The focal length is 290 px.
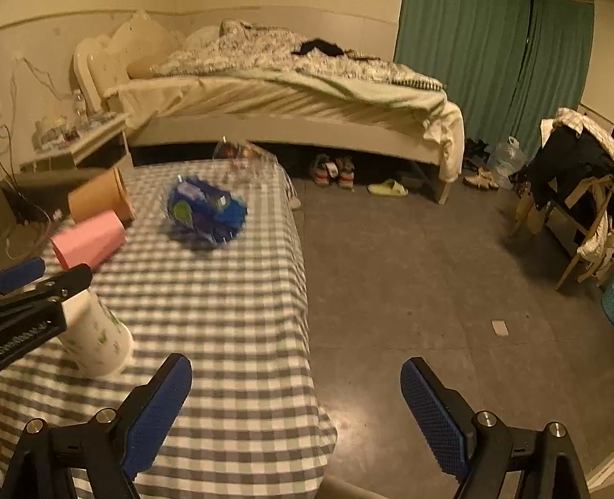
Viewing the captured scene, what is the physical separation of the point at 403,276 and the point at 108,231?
1.03 m

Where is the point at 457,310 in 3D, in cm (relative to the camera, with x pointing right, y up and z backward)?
(58.8, -22.4, -98.5)

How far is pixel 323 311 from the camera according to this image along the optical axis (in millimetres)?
945

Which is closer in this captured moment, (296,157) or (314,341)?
(314,341)

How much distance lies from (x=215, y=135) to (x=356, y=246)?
2.926ft

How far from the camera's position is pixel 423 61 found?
7.447 ft

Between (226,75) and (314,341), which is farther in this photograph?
(226,75)

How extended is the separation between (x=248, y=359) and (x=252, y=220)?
21.5 centimetres

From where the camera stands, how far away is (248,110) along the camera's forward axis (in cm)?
127.3

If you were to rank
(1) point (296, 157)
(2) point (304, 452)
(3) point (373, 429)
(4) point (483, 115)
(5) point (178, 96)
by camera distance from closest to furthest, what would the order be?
(2) point (304, 452), (3) point (373, 429), (5) point (178, 96), (1) point (296, 157), (4) point (483, 115)

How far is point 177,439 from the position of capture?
0.18 meters

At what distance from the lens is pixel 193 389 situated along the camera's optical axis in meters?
0.21

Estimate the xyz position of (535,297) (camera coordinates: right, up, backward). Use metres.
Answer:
(1.169, -0.203, -1.092)

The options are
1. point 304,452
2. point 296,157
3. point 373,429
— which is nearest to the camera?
point 304,452

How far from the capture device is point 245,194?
456 millimetres

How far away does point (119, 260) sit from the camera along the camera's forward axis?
321 millimetres

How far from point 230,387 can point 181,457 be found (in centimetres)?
7.8

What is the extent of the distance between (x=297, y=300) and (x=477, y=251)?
1334 millimetres

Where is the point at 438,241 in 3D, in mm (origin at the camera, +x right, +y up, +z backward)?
(651, 51, -1311)

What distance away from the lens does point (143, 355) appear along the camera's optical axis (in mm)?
231

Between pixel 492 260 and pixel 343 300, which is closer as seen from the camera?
pixel 343 300

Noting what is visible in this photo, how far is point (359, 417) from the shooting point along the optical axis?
676 mm

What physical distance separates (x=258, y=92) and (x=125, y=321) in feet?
4.19
